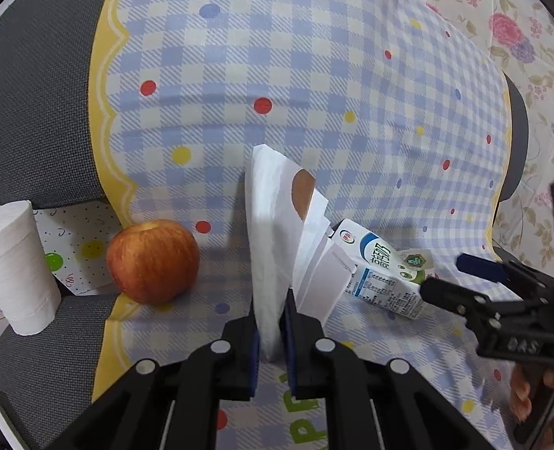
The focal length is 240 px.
### How much more remote from the camera is the point at (x=146, y=208) than the point at (x=135, y=244) in inches?
The point at (x=146, y=208) is 1.3 inches farther back.

### Does the point at (x=391, y=343) fall at a range of less than 3.5 inches from the camera? Answer yes or no.
No

### depth from camera for the point at (x=248, y=284)
Give it in inches.
The depth is 8.5 inches.

### From the camera, how far is the point at (x=289, y=258) in inches?
Depth: 4.8 inches.

